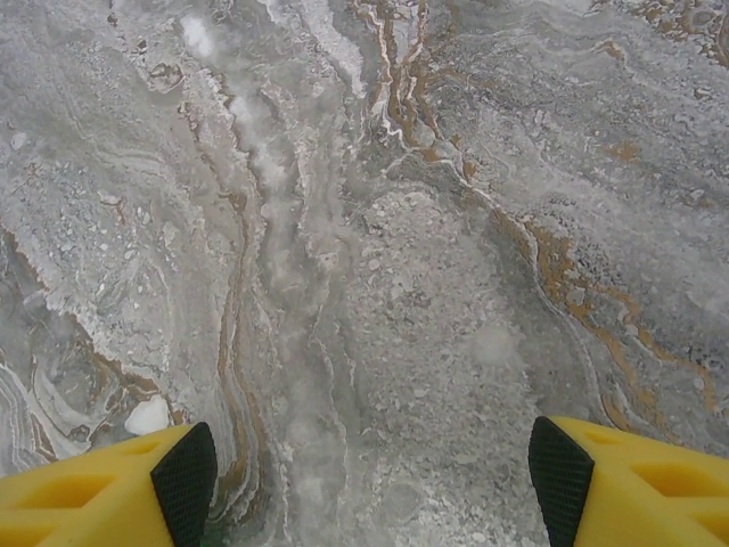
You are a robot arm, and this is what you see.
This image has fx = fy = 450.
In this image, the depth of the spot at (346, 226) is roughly 163 mm.
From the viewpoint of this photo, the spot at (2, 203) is 226 mm away.
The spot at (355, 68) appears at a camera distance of 182 mm.
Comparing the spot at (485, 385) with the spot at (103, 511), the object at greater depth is the spot at (485, 385).
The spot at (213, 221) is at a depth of 182 mm.
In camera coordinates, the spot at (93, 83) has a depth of 230 mm.
